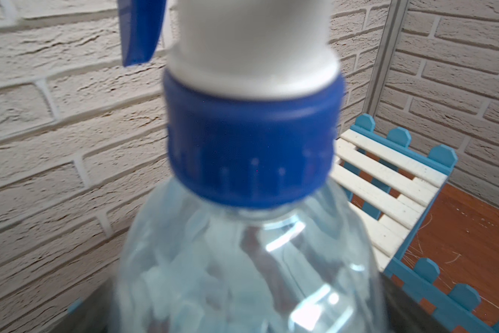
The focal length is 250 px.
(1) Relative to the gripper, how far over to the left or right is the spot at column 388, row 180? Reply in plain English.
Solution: The arm's lateral step to align the jaws with the spot at column 388, row 180 is 12.0 centimeters right.
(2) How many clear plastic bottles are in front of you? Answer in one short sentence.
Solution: There is one clear plastic bottle.
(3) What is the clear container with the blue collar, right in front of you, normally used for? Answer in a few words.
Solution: Holding and spraying liquid
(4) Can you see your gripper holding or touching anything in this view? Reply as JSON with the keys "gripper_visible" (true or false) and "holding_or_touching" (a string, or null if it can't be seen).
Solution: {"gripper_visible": false, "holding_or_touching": null}
